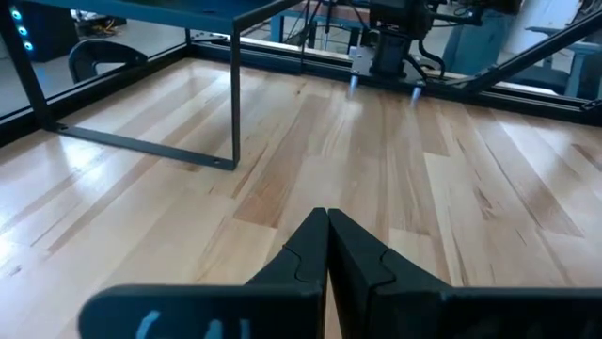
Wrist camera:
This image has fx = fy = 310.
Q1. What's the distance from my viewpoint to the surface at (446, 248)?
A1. That's 24.1 cm.

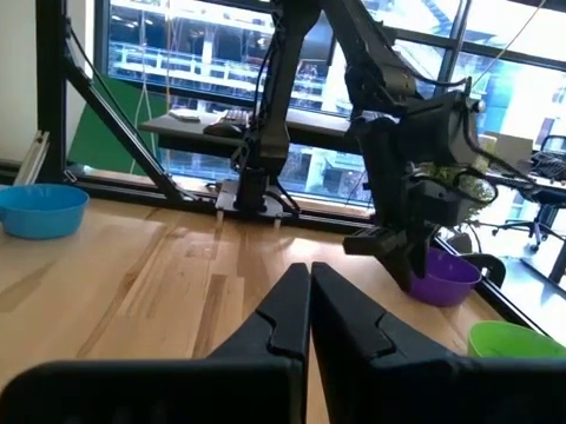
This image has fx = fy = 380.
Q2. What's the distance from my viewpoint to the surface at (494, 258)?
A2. That's 65.2 cm.

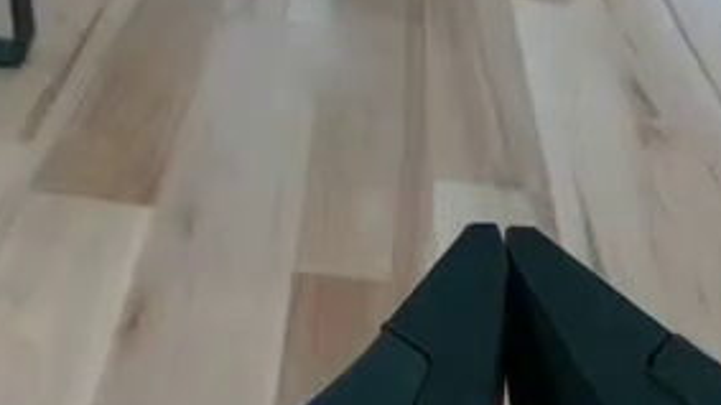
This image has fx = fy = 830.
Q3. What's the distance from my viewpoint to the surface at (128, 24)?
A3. That's 33.0 cm.

